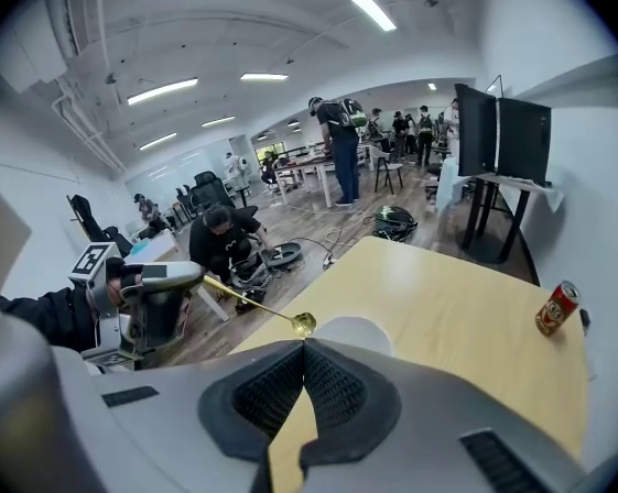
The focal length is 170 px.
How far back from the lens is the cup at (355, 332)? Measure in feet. Around 0.6 feet
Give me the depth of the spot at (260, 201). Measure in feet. Around 14.0 feet
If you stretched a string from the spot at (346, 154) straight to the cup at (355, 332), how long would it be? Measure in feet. Around 7.9 feet
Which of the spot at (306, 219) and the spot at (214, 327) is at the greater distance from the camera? The spot at (306, 219)
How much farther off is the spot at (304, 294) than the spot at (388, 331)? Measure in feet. Around 0.4 feet
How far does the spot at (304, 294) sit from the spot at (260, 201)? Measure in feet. Around 14.1 feet
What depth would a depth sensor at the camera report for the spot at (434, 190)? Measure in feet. Around 7.4 feet
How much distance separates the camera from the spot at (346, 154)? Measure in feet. Around 7.0 feet
